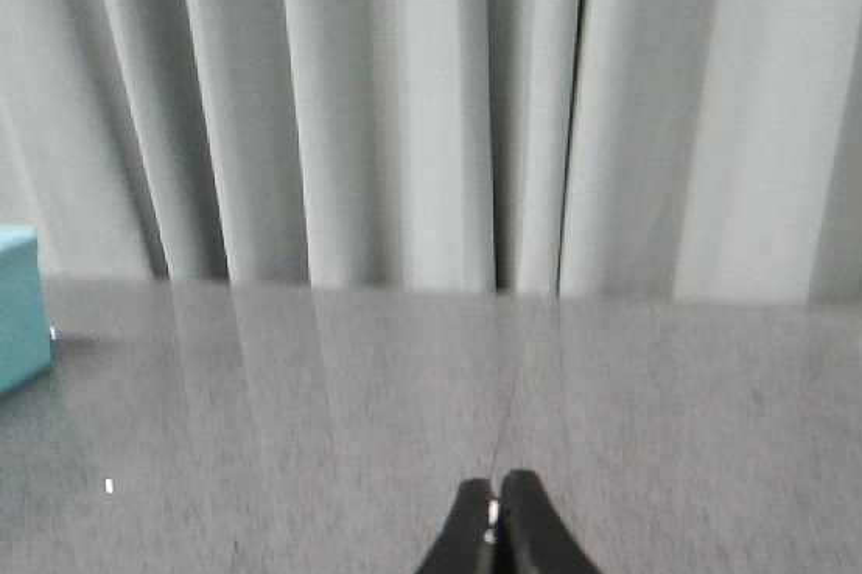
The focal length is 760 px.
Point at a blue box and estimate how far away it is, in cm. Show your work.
Location: (25, 349)
Endpoints: (25, 227), (25, 380)
Size in pixels = 380 - 227 = 153 px
Actual size: about 10.9 cm
Depth = focal length * actual size / size in pixels = 760 * 10.9 / 153 = 54.1 cm
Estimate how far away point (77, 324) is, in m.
0.664
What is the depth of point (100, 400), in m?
0.534
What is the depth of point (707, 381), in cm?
55.0
